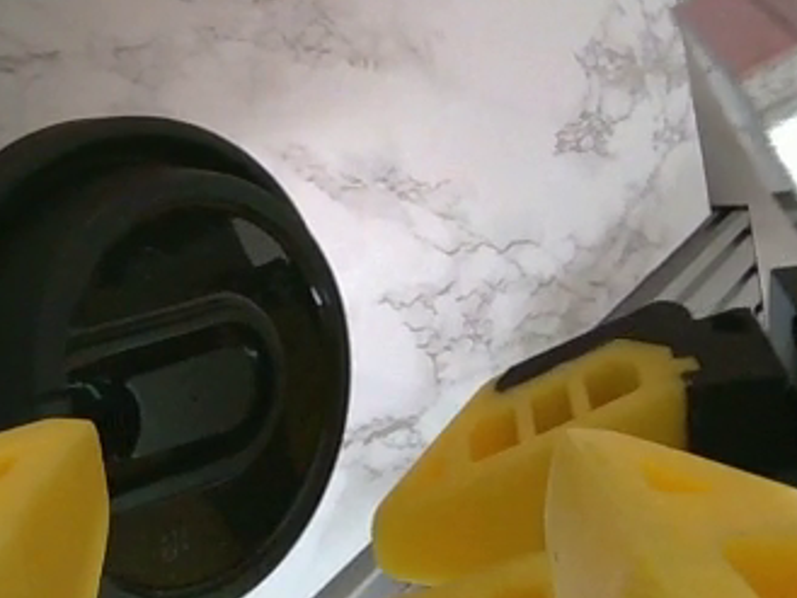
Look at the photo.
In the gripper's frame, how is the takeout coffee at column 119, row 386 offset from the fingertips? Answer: 1.2 inches to the left / 0.8 inches down / 1.4 inches forward
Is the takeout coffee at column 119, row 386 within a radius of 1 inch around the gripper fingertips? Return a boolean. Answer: False
